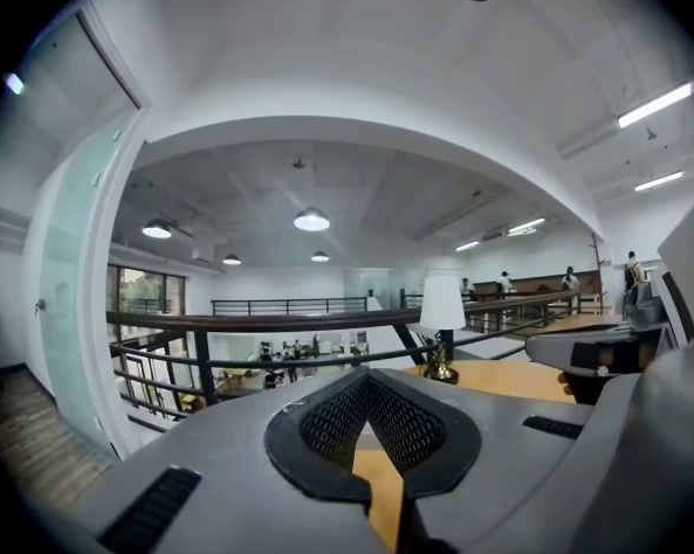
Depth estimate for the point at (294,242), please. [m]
6.05
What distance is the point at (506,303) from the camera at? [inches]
40
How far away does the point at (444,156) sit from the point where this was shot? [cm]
113
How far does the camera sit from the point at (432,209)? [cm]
456
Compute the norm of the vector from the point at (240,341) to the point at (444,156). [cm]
763
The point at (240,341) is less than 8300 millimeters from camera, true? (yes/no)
yes
